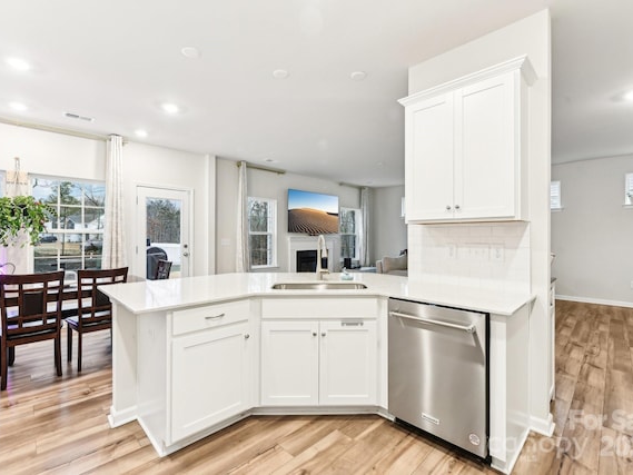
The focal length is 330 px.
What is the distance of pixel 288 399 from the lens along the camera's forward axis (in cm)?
219

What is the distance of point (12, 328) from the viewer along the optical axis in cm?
279

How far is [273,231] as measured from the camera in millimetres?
6975

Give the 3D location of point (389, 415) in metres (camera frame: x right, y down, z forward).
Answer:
(0.49, 1.17, 2.17)

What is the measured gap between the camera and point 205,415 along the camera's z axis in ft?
6.39

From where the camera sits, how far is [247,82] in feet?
10.0

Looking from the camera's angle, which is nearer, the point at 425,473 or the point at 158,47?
the point at 425,473

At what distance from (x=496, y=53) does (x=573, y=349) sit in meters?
3.13

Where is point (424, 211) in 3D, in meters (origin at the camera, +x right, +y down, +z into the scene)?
(0.76, -0.18, 2.30)

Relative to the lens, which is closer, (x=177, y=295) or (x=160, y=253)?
(x=177, y=295)

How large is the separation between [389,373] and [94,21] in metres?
3.00

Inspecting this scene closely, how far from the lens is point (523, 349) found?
1929 mm

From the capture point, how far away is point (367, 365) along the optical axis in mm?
2175

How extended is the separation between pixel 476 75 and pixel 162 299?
2.31 m

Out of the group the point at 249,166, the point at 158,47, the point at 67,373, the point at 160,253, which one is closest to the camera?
the point at 158,47

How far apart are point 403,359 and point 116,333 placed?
182 cm

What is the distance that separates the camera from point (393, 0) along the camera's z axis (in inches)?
76.9

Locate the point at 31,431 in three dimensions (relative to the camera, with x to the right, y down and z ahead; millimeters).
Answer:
(-1785, 1215, 2146)

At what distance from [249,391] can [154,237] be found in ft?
12.5

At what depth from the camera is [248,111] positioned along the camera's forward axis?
377 cm

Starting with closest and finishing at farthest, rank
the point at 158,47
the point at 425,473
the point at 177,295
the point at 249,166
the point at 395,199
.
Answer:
the point at 425,473 → the point at 177,295 → the point at 158,47 → the point at 249,166 → the point at 395,199

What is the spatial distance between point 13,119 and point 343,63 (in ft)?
13.1

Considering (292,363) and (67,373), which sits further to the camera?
(67,373)
